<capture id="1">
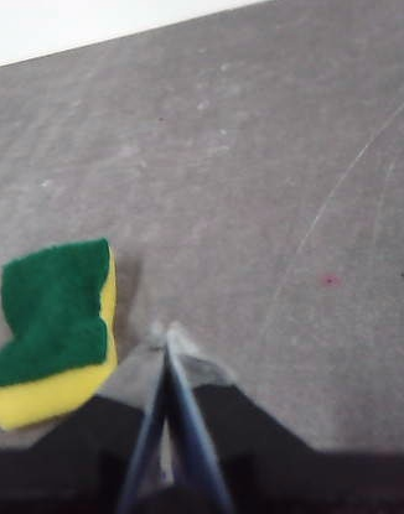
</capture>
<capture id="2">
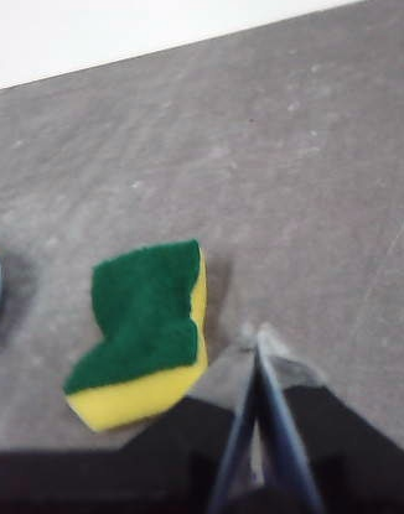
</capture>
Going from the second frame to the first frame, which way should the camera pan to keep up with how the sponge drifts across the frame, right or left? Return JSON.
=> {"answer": "left"}
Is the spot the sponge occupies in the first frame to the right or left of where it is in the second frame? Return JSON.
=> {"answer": "left"}
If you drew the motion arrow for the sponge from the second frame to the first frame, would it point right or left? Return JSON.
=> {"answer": "left"}
